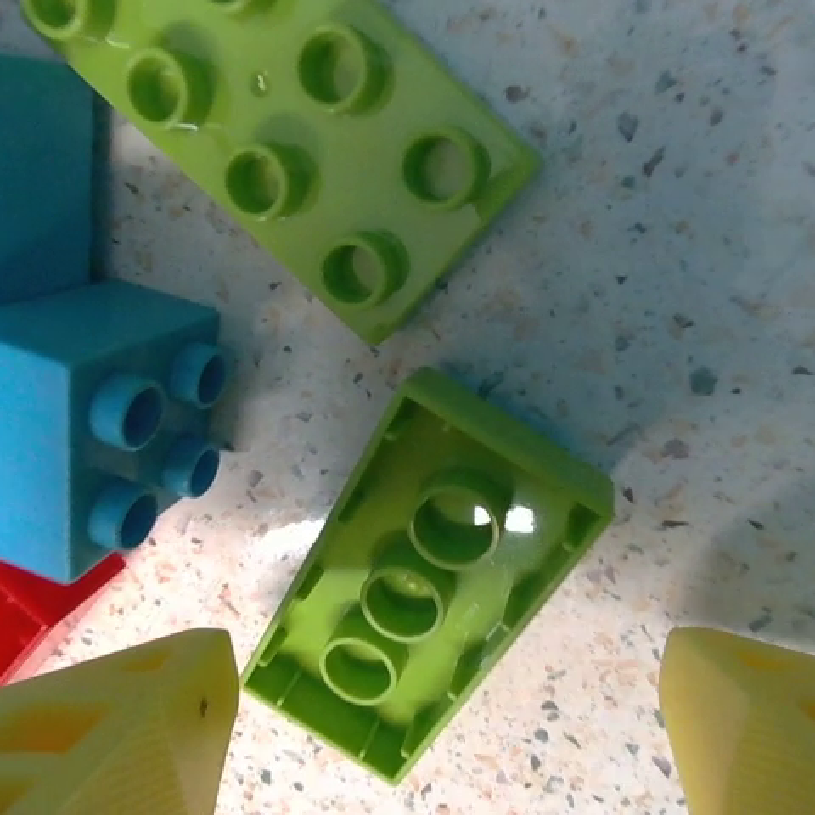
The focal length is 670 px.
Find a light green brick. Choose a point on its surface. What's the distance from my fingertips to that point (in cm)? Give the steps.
Where the fingertips would meet: pixel (447, 661), depth ≈ 9.3 cm
Light green brick: pixel (427, 578), depth ≈ 9.6 cm
Forward = object depth − fingertip depth = 9.6 − 9.3 = 0.3 cm
Right of the fingertips ≈ -0.3 cm
Down from the fingertips ≈ -1.1 cm
Straight-line distance = √(forward² + right² + down²) = √(0.3² + (-0.3)² + (-1.1)²) = 1.2 cm
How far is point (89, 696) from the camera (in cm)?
7.0
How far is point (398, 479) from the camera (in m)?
0.097
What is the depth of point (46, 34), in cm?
8.0
